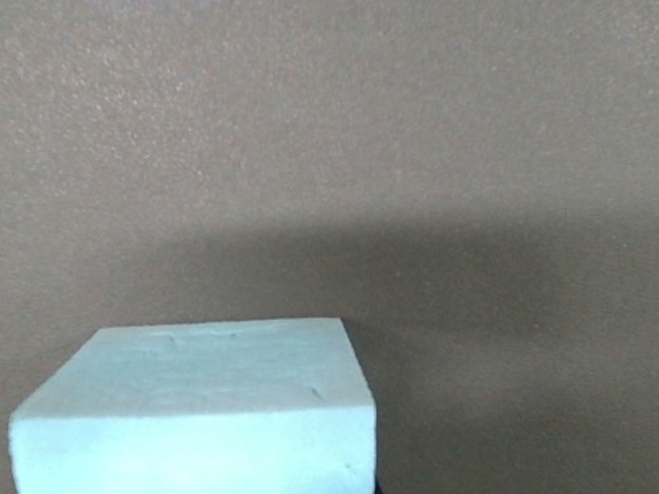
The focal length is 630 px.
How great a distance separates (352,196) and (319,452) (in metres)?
0.071

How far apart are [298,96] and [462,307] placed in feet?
0.218

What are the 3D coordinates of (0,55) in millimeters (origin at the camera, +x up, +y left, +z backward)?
(47, 80, -147)

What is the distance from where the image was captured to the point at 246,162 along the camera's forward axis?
0.504 feet

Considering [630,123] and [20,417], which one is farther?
[630,123]

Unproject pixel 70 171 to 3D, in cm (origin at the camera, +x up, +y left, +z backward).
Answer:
(1.9, 6.5, -15.1)

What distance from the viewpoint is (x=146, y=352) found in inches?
5.23

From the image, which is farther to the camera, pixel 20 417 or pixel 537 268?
pixel 537 268

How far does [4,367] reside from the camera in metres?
0.154

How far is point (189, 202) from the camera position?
0.154 meters

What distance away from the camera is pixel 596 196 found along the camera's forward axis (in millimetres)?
160

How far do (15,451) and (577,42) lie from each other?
0.149 metres

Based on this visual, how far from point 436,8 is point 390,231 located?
0.054 m

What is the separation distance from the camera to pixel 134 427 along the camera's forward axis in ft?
0.323

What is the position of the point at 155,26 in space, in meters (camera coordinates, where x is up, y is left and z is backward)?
(0.053, 0.042, -0.149)

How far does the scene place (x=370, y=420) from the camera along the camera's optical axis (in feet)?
0.339

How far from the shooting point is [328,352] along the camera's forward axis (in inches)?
5.21

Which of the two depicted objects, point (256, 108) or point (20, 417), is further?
point (256, 108)

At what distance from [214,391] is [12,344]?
2.98 inches

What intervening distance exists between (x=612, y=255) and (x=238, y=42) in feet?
0.347

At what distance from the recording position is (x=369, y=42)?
0.501 ft
